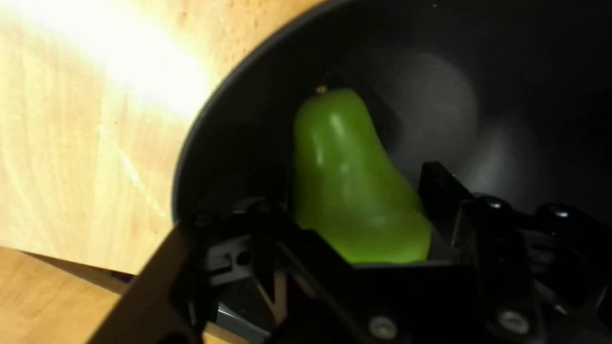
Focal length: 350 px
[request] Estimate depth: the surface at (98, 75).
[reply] 0.152 m.
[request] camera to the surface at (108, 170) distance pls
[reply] 0.183 m.
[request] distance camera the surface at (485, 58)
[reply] 0.145 m.
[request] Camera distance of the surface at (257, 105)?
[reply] 0.121 m.
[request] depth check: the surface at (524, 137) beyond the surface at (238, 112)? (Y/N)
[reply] Y.
